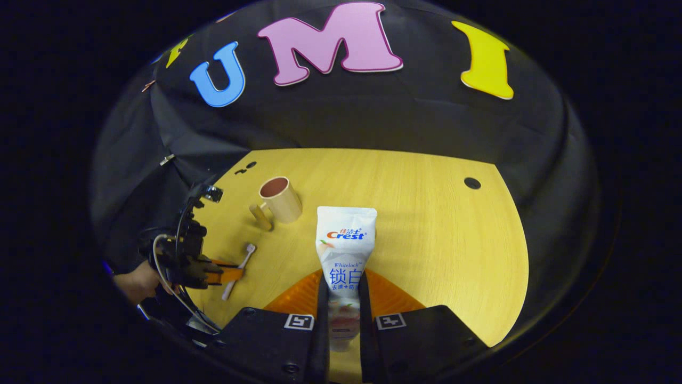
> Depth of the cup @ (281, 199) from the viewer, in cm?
about 35.8 cm
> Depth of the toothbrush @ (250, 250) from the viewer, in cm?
about 35.0 cm
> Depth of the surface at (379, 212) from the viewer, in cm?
about 39.0 cm
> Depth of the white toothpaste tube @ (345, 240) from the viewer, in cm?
about 12.8 cm
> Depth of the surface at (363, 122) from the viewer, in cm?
about 49.0 cm
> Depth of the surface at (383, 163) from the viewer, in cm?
about 53.0 cm
